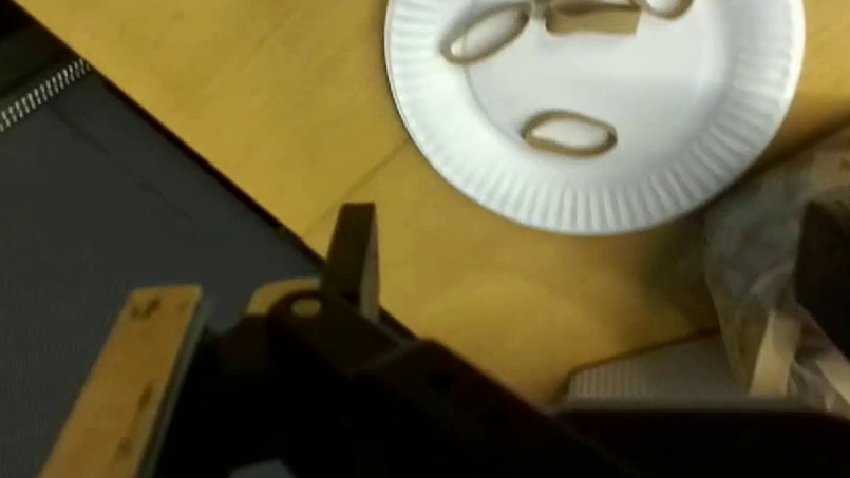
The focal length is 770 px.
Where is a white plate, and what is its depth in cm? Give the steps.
Position in the image: (691, 82)
Endpoints: (385, 37), (804, 37)
Apparent span = 804 - 385 = 419 px
Physical span: about 22.8 cm
Distance = focal length * physical span / apparent span = 770 * 22.8 / 419 = 41.9 cm
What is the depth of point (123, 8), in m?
0.484
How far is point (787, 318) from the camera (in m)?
0.345
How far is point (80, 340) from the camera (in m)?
0.455
